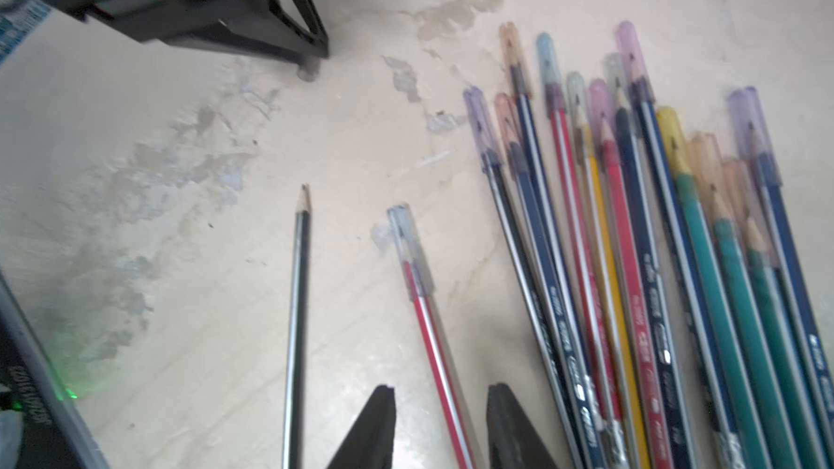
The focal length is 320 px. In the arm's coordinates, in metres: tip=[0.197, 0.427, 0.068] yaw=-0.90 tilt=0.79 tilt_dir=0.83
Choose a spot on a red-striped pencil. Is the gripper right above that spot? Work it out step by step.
Red-striped pencil: pixel (431, 339)
Where the gripper would land: (461, 385)
Offset right in the image ≈ -0.014 m
Offset up in the image ≈ 0.020 m
Image right, in the arm's axes = (cos(yaw), sin(yaw)) = (cos(-0.90), sin(-0.90)) = (0.622, -0.783)
Image up, in the arm's axes = (-sin(yaw), cos(yaw)) = (0.783, 0.622)
Move = offset right × image right + offset up × image up = -0.014 × (0.622, -0.783) + 0.020 × (0.783, 0.622) = (0.007, 0.023) m
Target = tip + move = (0.197, 0.427) + (0.007, 0.023) = (0.204, 0.450) m
Distance to move = √(0.007² + 0.023²) = 0.024 m
Lined up (within 0.02 m)? 0.024 ≥ 0.02, so no
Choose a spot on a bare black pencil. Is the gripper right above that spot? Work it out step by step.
Bare black pencil: pixel (299, 314)
Where the gripper would land: (461, 385)
Offset right in the image ≈ -0.085 m
Offset up in the image ≈ 0.030 m
Image right, in the arm's axes = (cos(yaw), sin(yaw)) = (cos(-0.90), sin(-0.90)) = (0.622, -0.783)
Image up, in the arm's axes = (-sin(yaw), cos(yaw)) = (0.783, 0.622)
Move = offset right × image right + offset up × image up = -0.085 × (0.622, -0.783) + 0.030 × (0.783, 0.622) = (-0.029, 0.085) m
Target = tip + move = (0.197, 0.427) + (-0.029, 0.085) = (0.168, 0.512) m
Distance to move = √((-0.029)² + 0.085²) = 0.090 m
Lined up (within 0.02 m)? 0.090 ≥ 0.02, so no
